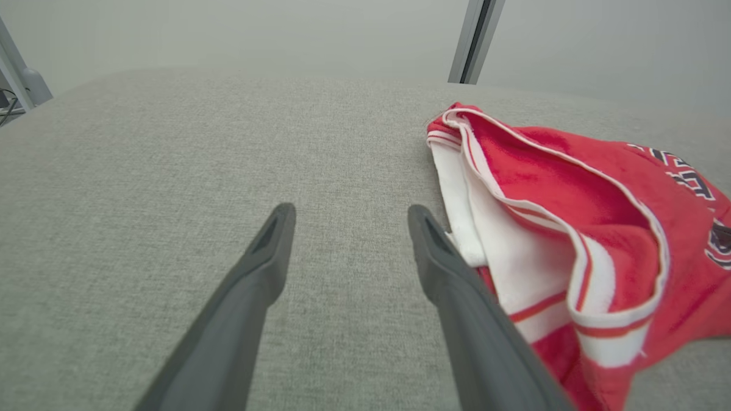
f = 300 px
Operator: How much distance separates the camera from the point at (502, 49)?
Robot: 63.4 cm.
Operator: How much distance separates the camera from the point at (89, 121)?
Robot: 25.4 cm.
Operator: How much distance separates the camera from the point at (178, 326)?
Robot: 13.1 cm.
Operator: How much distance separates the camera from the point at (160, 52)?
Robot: 62.8 cm.
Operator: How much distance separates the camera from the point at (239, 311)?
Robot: 6.8 cm.
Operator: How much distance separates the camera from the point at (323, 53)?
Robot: 63.1 cm.
